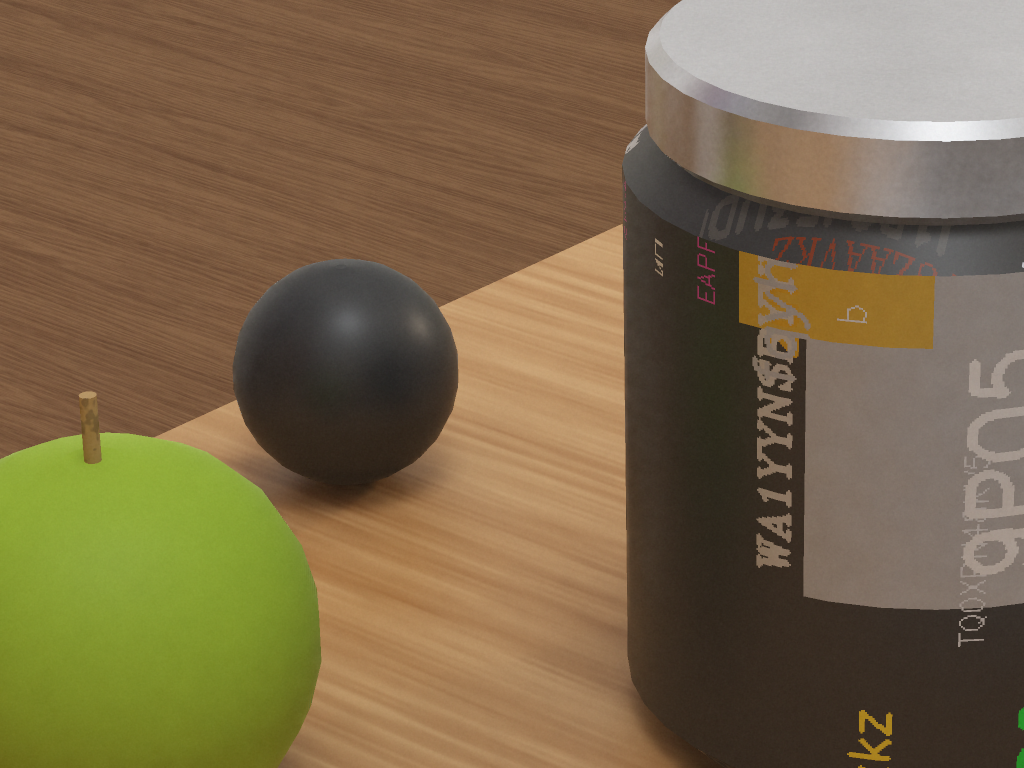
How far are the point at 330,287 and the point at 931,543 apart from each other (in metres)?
0.150

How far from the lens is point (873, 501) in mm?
478

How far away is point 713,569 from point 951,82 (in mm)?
79

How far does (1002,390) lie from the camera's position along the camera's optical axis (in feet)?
1.543

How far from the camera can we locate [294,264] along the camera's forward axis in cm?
296.9

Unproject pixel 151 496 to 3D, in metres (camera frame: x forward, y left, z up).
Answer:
(0.481, 0.050, -0.016)

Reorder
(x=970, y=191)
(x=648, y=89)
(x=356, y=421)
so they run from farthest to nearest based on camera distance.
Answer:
(x=356, y=421) > (x=648, y=89) > (x=970, y=191)

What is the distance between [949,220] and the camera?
464mm

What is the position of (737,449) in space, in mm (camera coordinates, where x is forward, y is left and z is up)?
(486, -32, -9)

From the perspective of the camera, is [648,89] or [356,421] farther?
[356,421]

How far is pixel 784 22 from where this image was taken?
50.0 cm

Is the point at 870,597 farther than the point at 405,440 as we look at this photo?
No

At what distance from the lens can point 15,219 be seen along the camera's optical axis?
3.083 metres

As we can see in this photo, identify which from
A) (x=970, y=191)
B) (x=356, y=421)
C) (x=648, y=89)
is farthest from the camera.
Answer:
(x=356, y=421)

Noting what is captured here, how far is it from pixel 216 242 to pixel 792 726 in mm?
2546

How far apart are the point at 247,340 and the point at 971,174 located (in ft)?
0.574

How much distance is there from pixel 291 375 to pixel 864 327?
0.487 feet

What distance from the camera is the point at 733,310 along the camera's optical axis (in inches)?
18.80

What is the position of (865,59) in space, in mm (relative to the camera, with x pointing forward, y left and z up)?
(484, -50, 46)

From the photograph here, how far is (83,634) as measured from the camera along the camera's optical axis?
47.0 cm

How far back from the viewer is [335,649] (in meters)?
0.556

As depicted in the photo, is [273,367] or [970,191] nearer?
[970,191]

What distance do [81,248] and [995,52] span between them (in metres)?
2.569
